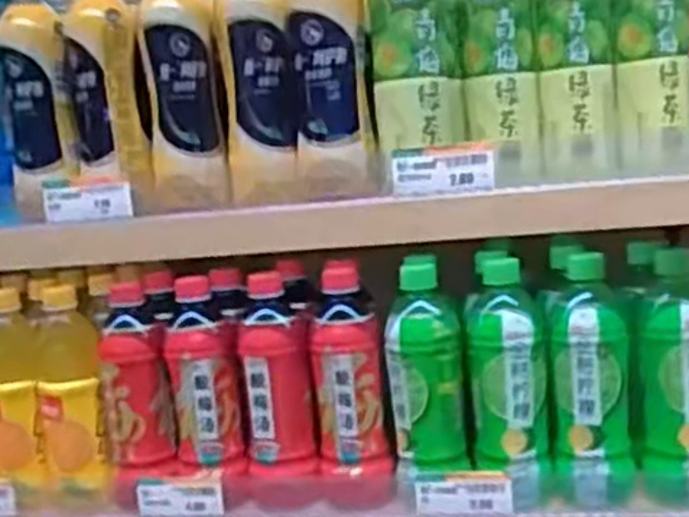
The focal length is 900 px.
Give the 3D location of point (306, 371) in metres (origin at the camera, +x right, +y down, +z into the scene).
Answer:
(-0.034, 0.102, 0.801)

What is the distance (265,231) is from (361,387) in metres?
0.159

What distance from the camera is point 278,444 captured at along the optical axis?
0.800 meters

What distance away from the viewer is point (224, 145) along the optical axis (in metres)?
0.782

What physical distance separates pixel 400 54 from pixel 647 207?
0.229 meters

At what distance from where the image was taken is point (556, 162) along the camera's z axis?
77.7 centimetres

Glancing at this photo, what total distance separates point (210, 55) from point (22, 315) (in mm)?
329

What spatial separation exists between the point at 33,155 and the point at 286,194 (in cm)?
23.1

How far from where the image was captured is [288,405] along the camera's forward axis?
0.798m

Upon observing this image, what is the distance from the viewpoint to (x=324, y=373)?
0.773m

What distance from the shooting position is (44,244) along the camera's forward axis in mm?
824

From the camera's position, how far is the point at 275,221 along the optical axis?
0.771 meters

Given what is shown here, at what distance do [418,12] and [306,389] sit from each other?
335 millimetres

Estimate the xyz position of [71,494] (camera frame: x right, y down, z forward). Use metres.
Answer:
(-0.269, 0.233, 0.879)

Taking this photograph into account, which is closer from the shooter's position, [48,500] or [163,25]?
[163,25]

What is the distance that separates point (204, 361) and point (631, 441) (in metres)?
0.378

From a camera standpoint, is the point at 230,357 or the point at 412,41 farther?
the point at 230,357

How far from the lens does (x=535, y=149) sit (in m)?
0.786

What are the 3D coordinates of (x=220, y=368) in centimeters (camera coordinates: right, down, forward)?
(-11.2, 9.9, 80.5)

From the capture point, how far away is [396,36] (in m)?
0.726

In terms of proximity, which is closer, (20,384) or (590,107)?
(590,107)
